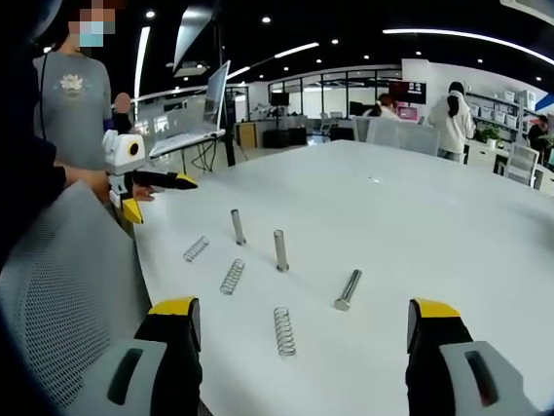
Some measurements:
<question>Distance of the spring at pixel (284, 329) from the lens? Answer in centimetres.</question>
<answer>18.2 cm.</answer>
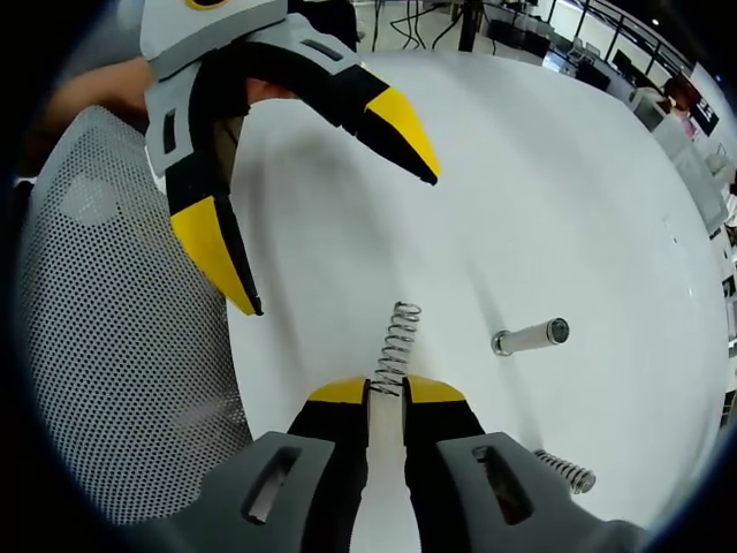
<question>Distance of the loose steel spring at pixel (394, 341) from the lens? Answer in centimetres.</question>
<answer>13.7 cm.</answer>
